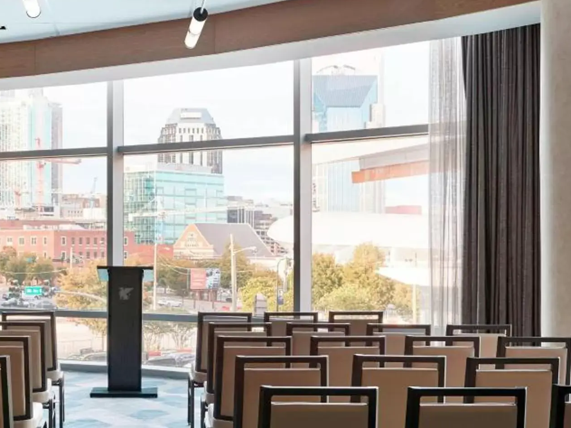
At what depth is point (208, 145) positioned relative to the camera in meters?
9.89

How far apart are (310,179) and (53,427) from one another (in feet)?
15.2

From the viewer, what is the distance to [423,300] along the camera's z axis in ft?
29.2

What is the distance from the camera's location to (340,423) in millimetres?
3011

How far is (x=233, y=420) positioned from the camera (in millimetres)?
3847

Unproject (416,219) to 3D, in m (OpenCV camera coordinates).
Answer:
(1.28, 0.06, 9.07)

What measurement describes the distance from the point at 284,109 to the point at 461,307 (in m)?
2.92

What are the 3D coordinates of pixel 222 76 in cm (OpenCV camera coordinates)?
(-72, -154, 986)

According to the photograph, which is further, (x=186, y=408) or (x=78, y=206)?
(x=78, y=206)

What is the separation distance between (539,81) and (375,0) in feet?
5.43

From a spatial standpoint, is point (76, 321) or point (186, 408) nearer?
point (186, 408)

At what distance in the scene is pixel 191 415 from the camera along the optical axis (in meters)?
6.49

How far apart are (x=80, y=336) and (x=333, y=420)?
7.70 m

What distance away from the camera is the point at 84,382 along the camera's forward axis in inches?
370

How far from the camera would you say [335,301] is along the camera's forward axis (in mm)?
9457

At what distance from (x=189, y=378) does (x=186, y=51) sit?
3.37m

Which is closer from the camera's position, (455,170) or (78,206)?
(455,170)

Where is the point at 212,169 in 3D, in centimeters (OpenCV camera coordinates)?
(-84, -51, 994)

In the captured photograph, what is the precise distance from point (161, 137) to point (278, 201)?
161 cm

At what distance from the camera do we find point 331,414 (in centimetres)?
301

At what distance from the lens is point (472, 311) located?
823cm
